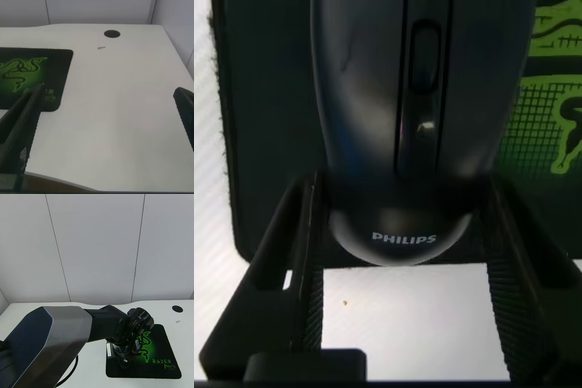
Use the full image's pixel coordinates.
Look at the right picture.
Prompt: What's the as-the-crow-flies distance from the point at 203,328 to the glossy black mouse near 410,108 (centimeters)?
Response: approx 16.9 cm

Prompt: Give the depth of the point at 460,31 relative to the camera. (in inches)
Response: About 3.4 in.

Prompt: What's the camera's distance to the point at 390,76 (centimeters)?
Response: It's roughly 8.6 cm from the lens.

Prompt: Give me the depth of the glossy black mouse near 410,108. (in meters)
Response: It's 0.090 m away.

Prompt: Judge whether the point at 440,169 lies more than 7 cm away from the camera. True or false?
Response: true

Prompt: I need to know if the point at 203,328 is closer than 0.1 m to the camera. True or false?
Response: false

